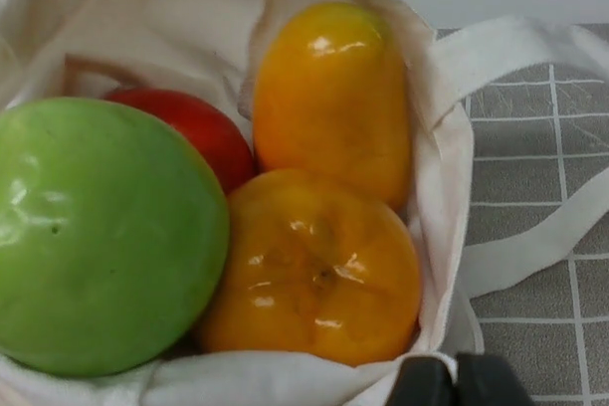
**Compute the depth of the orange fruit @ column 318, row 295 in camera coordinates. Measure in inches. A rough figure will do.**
11in

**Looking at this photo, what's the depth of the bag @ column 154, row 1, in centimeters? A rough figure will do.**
35cm

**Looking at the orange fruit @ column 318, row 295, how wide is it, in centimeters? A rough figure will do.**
7cm

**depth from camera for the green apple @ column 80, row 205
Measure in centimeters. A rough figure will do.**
24cm

